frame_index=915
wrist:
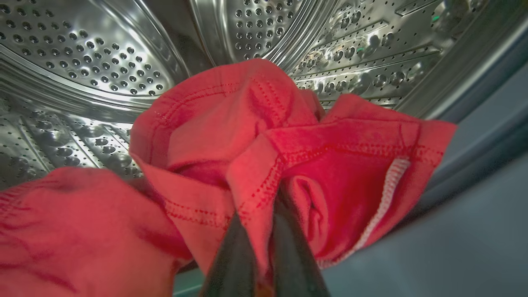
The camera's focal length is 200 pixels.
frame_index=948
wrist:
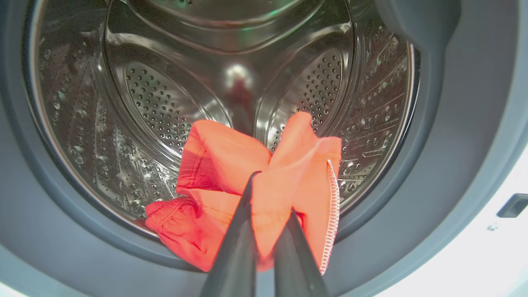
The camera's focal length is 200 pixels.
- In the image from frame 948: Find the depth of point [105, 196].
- 22.4cm.
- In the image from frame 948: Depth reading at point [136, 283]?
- 18.3cm.
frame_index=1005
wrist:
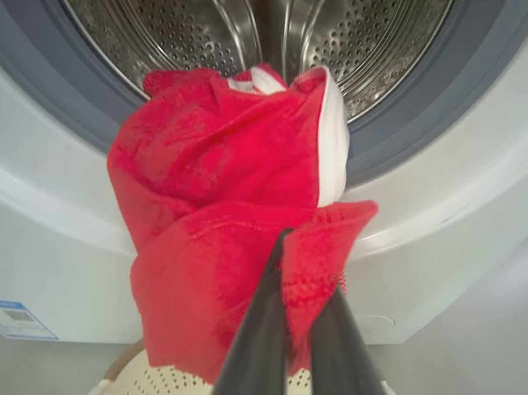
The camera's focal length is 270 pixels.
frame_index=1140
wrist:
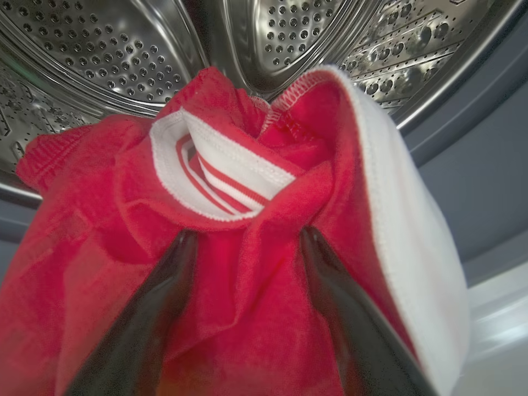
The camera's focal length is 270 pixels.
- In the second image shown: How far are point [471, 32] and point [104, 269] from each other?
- 31.3cm.
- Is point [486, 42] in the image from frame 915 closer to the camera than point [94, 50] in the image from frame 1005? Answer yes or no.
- Yes.
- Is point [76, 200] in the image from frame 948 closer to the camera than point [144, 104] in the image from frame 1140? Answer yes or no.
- Yes.
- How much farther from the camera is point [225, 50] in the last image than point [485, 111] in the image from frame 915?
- 20.3cm.
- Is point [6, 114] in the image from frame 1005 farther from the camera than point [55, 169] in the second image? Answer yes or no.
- Yes.
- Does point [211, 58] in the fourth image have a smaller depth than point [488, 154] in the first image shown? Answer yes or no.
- No.
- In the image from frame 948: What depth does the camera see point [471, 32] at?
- 9.8cm.
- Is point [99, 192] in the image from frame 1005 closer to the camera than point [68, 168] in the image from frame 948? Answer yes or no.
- No.
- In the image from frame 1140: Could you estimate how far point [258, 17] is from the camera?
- 36.2cm.
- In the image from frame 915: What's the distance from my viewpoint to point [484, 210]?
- 17.6cm.
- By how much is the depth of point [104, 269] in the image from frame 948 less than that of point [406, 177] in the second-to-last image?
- 5.5cm.
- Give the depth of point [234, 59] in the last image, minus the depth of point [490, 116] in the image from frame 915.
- 21.4cm.
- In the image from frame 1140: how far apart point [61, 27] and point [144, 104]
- 13.3cm.
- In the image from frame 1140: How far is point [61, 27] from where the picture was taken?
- 31.7cm.
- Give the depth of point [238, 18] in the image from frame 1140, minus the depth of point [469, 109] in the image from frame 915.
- 17.1cm.
